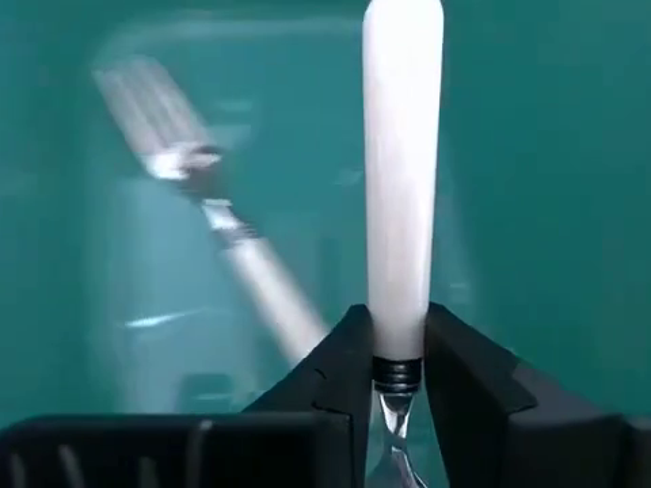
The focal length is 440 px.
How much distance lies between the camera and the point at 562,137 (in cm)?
13.2

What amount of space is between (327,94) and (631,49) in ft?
0.42

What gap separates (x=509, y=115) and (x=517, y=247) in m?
0.05

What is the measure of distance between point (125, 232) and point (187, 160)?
0.129ft

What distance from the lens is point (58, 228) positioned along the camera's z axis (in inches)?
6.25

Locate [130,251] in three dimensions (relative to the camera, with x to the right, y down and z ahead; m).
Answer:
(-0.079, 0.003, 0.185)

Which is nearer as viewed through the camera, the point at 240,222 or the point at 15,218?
the point at 15,218

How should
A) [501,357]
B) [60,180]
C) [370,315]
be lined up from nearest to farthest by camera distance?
[501,357]
[370,315]
[60,180]

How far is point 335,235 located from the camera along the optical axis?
0.19 meters

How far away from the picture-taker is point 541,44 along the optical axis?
136mm

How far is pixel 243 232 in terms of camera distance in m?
0.19

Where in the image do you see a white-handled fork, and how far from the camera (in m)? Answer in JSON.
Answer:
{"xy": [403, 161], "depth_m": 0.083}

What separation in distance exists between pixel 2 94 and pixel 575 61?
17.5 centimetres

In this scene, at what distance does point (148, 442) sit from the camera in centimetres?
3.6

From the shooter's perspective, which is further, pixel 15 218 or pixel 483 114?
pixel 483 114

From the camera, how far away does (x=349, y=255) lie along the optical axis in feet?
0.62

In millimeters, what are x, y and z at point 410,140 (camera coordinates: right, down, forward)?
(16, -19, 81)

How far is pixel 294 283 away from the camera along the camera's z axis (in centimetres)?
18.3
